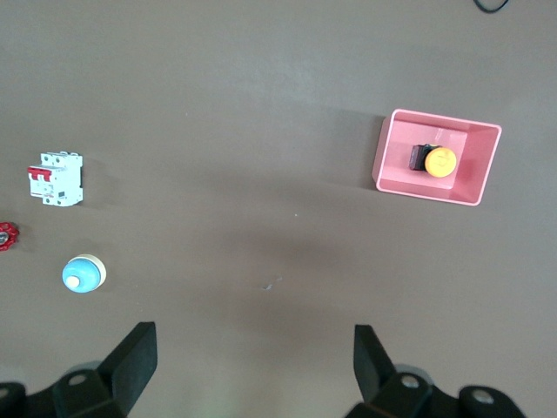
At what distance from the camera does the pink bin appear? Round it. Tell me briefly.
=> Looking through the camera, the pink bin is about 49 centimetres away.
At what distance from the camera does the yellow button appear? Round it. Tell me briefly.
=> Looking through the camera, the yellow button is about 44 centimetres away.
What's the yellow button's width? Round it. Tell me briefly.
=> Measured across, the yellow button comes to 4 centimetres.
